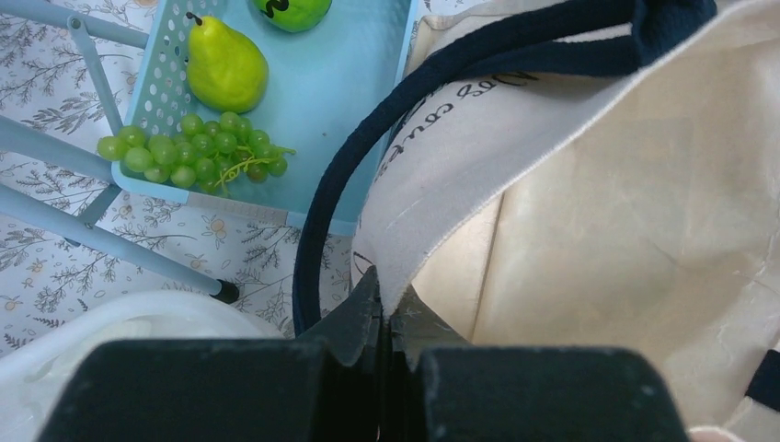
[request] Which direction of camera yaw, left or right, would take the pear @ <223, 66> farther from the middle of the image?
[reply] right
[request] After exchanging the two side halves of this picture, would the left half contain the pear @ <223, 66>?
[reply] no
